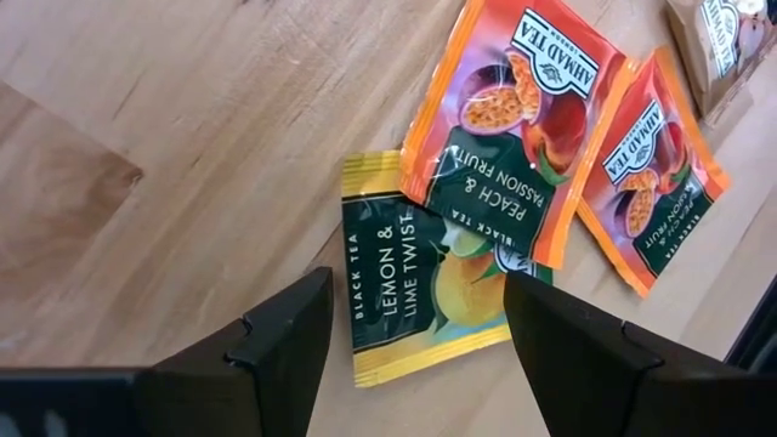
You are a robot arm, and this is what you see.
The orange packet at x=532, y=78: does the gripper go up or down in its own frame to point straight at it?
Up

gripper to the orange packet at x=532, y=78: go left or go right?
Right

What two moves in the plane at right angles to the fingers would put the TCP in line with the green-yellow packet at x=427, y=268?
0.1 cm to the right, then 0.3 cm up

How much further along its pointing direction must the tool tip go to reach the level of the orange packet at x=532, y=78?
2.7 cm

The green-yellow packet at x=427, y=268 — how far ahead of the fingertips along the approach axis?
0.8 cm

